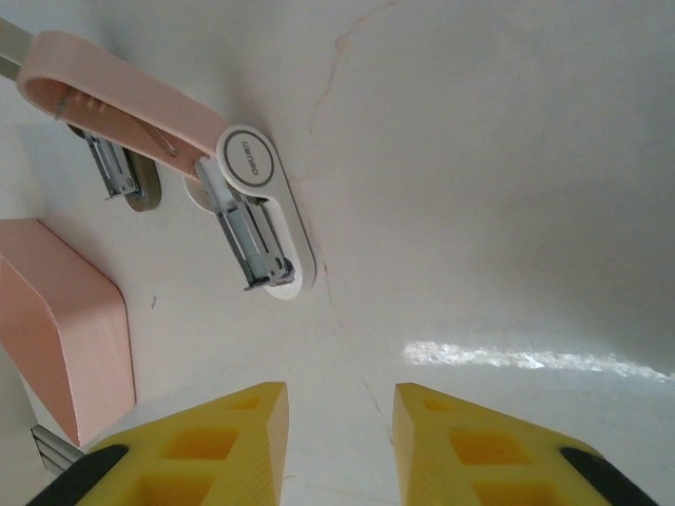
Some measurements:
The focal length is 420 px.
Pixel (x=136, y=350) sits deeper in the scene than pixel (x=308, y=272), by 14.1cm.
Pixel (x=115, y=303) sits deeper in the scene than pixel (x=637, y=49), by 19.6cm.
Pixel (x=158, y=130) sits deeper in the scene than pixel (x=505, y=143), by 3.6cm.
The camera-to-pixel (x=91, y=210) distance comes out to 28.1cm.
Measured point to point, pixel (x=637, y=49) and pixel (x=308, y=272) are 11.3cm apart.
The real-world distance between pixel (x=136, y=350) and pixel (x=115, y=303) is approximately 4.1cm.
